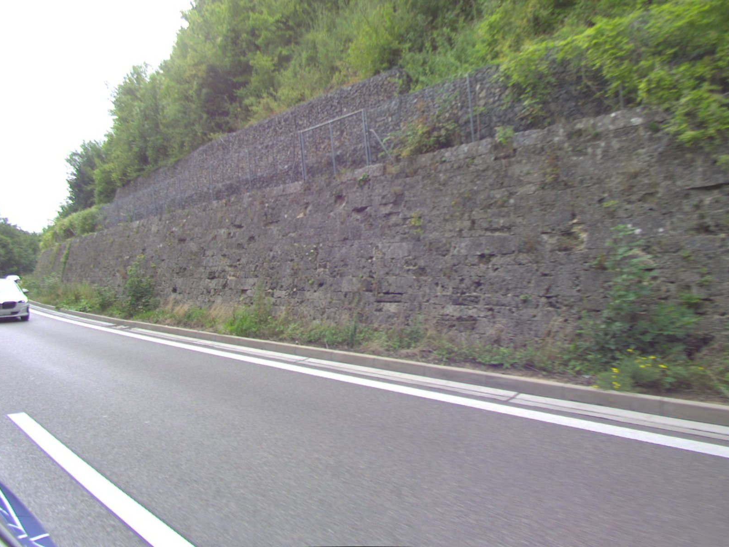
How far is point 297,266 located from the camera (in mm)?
10901

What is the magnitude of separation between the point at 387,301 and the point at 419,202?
1985mm

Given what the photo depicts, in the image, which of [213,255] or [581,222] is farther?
[213,255]

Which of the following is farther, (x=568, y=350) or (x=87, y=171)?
(x=87, y=171)

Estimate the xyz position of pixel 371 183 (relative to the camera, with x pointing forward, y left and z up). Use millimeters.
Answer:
(9949, -146, 1904)

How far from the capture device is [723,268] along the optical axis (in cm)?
556

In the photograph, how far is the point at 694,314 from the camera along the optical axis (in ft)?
17.3

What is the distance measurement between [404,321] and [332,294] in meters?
2.14

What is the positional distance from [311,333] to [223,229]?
5972mm

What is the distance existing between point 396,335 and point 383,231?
2.22 metres

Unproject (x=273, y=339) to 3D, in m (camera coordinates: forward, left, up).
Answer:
(9.99, 2.00, -1.40)

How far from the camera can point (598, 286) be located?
6.38 m

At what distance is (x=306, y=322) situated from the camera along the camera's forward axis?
10117 mm

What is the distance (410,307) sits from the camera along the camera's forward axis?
8.38m

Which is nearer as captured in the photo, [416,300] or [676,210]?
[676,210]

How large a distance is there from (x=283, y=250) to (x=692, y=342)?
862 centimetres

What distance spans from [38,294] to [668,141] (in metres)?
35.7

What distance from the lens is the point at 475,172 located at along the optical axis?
8.23 metres

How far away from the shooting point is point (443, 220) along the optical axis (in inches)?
332

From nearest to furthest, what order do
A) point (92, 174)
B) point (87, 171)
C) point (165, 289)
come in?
point (165, 289) < point (92, 174) < point (87, 171)

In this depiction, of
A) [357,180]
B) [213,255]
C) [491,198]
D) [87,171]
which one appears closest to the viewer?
[491,198]

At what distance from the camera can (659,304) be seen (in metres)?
5.84

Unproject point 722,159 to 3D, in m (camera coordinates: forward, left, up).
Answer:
(5.82, -4.58, 1.42)
